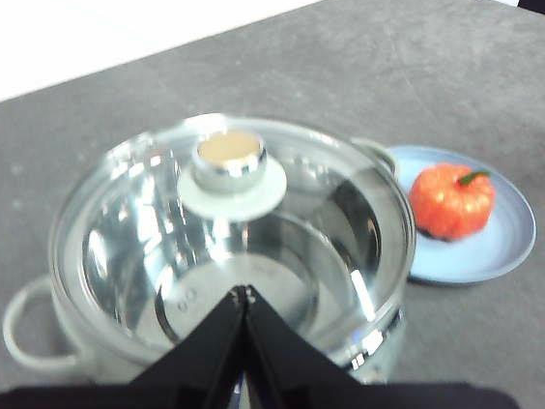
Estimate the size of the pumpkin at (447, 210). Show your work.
Real size ≈ 7.7 cm
Edge pixels: (439, 238), (461, 166)
Size in pixels = √((461 − 439)² + (238 − 166)²) = 75 px
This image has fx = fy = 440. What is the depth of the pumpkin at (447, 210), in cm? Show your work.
Distance = focal length × real size ÷ size in pixels = 440 × 7.7 ÷ 75 = 45.2 cm
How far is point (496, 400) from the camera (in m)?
0.055
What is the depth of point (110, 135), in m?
0.622
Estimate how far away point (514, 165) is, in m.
0.532
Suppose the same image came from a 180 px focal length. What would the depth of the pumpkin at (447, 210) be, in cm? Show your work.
Distance = focal length × real size ÷ size in pixels = 180 × 7.7 ÷ 75 = 18.5 cm
